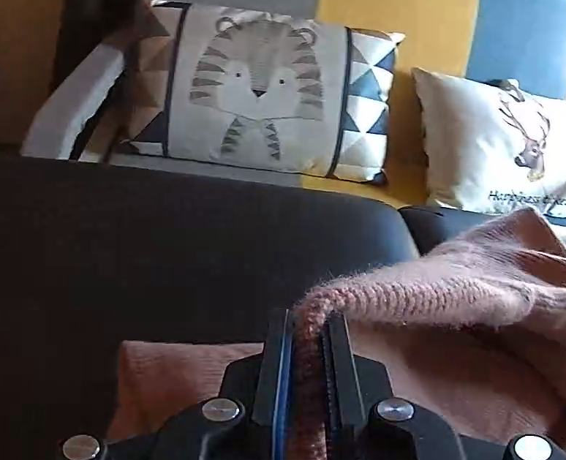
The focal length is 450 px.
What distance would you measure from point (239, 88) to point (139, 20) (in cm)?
25.2

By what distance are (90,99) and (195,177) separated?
0.937 feet

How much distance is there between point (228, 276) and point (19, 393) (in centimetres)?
19.2

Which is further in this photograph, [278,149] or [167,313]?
[278,149]

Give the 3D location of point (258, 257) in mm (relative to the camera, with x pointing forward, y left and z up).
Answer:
(394, 21, -24)

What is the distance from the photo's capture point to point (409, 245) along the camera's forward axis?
17.71 inches

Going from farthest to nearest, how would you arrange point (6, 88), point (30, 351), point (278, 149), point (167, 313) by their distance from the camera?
point (6, 88) → point (278, 149) → point (167, 313) → point (30, 351)

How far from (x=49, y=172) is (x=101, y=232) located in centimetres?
11.2

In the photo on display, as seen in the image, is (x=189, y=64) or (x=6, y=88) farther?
(x=6, y=88)

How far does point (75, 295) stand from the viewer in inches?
12.63

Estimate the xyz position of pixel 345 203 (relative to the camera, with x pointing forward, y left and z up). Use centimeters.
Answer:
(47.7, -6.6, 2.8)

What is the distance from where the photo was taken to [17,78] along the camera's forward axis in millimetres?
1049

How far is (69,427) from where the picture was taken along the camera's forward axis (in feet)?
0.79

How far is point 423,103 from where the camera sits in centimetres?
90.5

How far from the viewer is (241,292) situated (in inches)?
14.13

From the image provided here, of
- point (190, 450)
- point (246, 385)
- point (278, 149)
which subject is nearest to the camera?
point (190, 450)

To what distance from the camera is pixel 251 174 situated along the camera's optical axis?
2.761ft

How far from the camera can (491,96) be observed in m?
0.88

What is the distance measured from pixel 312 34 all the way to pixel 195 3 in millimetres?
245

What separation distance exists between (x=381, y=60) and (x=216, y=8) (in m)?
0.34

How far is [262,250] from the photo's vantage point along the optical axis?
401 millimetres

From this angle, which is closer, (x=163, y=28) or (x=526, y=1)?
(x=163, y=28)

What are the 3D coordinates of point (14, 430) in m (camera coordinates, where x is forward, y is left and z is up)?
(0.227, 0.170, -0.128)
